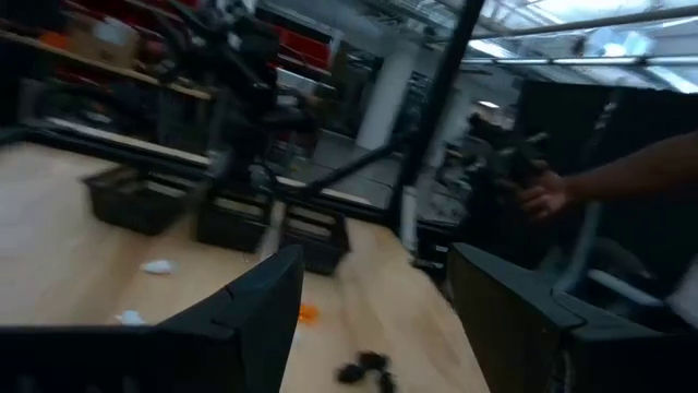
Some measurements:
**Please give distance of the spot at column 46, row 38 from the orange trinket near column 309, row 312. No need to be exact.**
They're about 104 in apart.

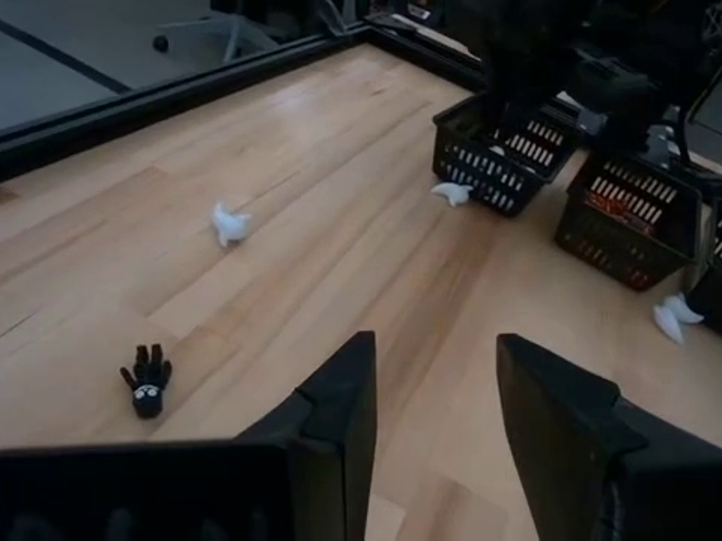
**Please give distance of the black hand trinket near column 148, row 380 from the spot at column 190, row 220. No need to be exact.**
They're about 5 in apart.

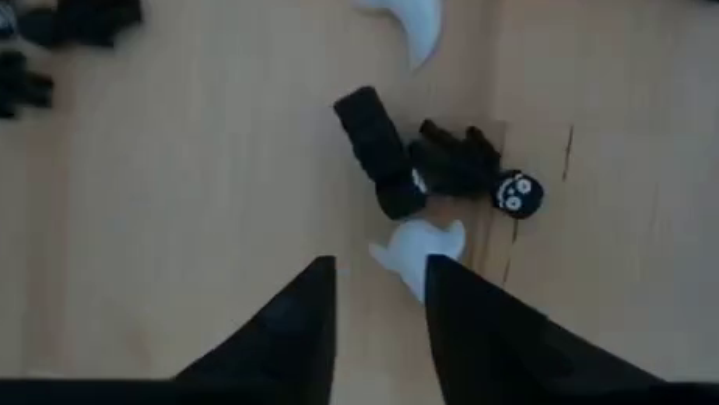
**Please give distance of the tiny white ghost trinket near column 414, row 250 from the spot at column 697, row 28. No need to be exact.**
They're about 3 in apart.

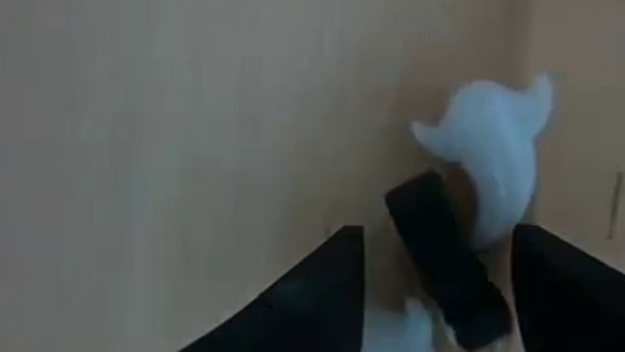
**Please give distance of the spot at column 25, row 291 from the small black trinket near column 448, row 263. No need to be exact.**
They're about 3 in apart.

